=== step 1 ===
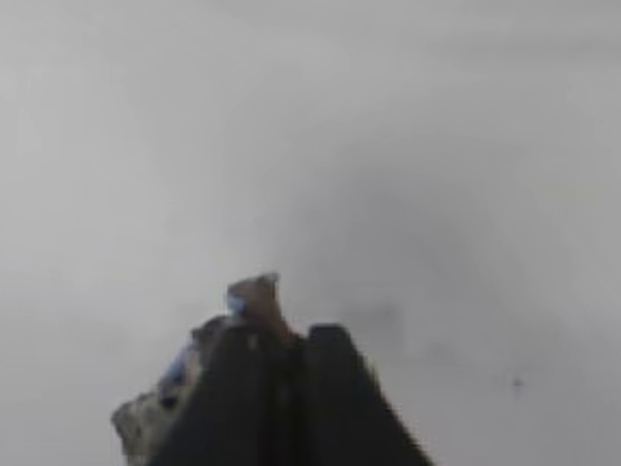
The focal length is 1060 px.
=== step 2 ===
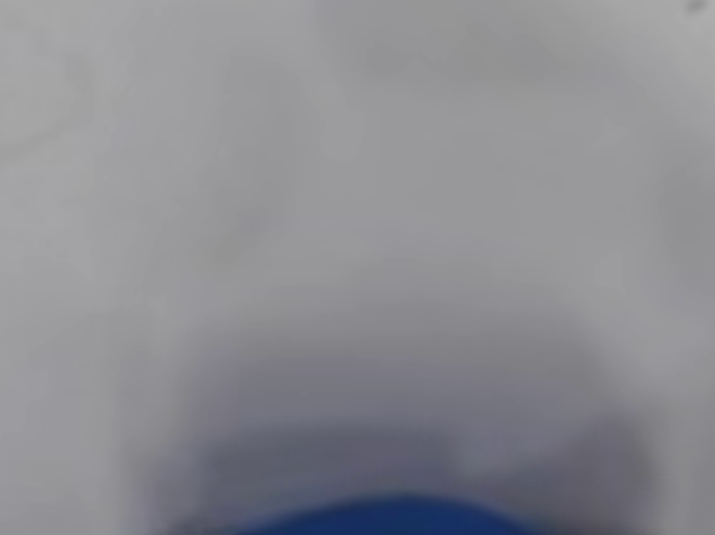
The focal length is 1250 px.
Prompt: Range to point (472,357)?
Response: 11.6 cm from the camera.

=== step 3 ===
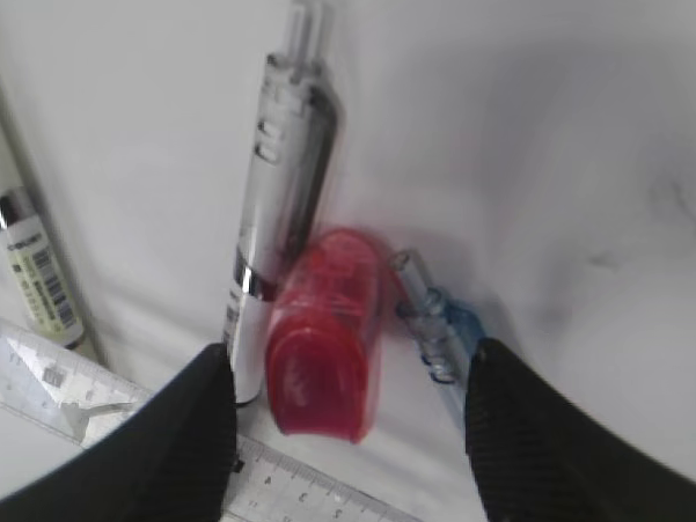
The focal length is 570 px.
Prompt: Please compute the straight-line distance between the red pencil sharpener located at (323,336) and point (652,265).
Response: Straight line: 7.0 cm.

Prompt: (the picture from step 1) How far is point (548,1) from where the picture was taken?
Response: The depth is 14.8 cm.

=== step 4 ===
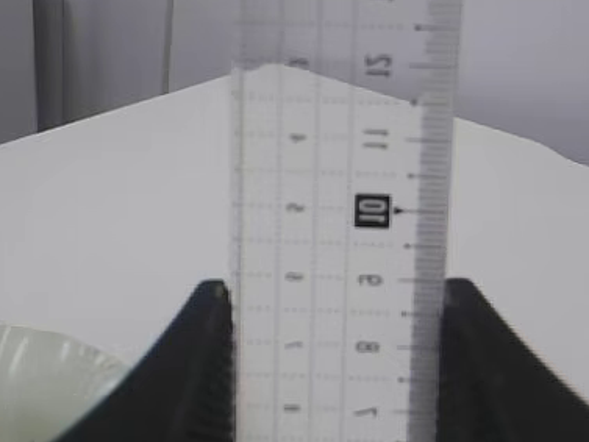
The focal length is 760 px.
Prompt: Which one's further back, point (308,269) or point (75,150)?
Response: Point (75,150) is further.

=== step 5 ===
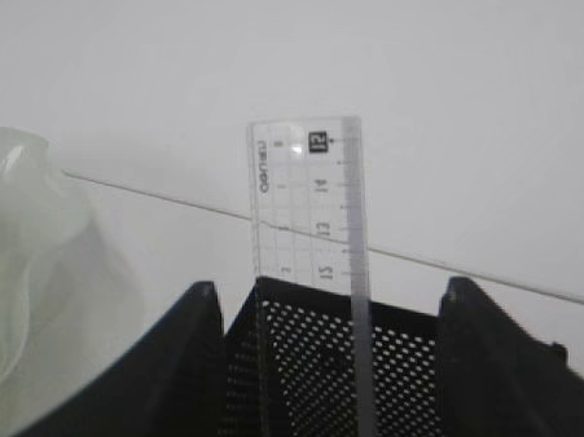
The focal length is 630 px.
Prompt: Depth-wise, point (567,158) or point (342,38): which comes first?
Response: Closer: point (567,158)

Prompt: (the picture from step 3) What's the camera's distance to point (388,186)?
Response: Maybe 11.9 cm.

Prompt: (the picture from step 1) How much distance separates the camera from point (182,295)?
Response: It's 15.4 cm away.

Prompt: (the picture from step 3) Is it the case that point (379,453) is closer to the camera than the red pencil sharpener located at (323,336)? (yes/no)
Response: No.

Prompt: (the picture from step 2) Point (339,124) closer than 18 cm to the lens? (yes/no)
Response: Yes.

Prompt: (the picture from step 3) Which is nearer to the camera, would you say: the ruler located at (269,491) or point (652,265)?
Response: The closer one is point (652,265).

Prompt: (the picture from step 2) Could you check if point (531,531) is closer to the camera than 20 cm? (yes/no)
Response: Yes.

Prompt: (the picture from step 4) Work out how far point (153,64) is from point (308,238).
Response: My estimate is 128.3 cm.

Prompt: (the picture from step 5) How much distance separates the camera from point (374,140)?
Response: It's roughly 36.5 cm from the lens.

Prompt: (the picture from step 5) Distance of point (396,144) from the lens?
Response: Roughly 35.9 cm.

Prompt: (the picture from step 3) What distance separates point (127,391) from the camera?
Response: Its depth is about 14.3 cm.

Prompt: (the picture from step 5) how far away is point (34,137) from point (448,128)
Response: Just about 22.3 cm.

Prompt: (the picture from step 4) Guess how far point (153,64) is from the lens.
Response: Approximately 134.6 cm.

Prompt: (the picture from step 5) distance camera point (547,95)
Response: 37.1 cm, roughly.

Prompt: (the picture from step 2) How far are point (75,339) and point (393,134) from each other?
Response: It's about 3.5 cm.

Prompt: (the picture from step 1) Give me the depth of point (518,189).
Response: Approximately 15.0 cm.

